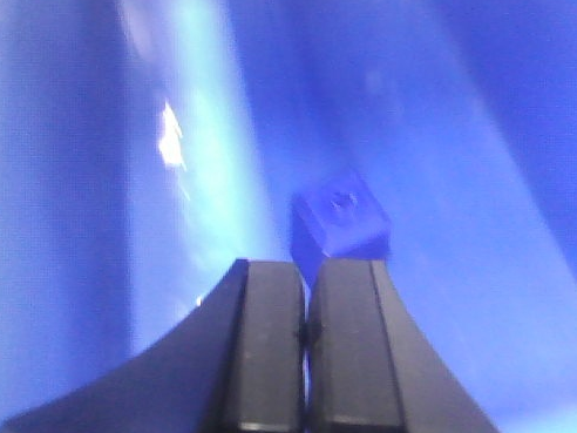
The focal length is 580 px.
Q: Looking at this photo, what's the depth of the blue bin at pixel (515,87)? (in m) Reply in plain English.
A: Maybe 0.425 m.
Q: Which of pixel (365,12) and the small blue block at pixel (338,217) is the camera farther from? Reply in plain English.
A: Farther: pixel (365,12)
Q: Need depth of pixel (161,216) from the camera. (in m) Reply in plain English.
A: Estimated at 0.420 m.
Q: Pixel (21,197) is less than 0.4 m from camera, true?
A: yes
